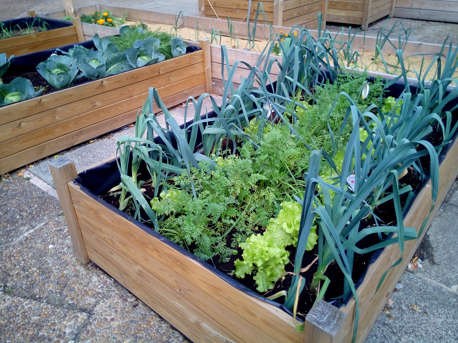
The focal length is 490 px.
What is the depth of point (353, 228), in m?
1.761
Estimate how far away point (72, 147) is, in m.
3.159
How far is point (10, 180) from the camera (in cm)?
285.2
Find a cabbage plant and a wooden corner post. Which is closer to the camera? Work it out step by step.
Cabbage plant: at (58, 71), depth ≈ 320.6 cm
Wooden corner post: at (64, 197), depth ≈ 216.5 cm
Compare the depths: 216.5 < 320.6
Answer: wooden corner post
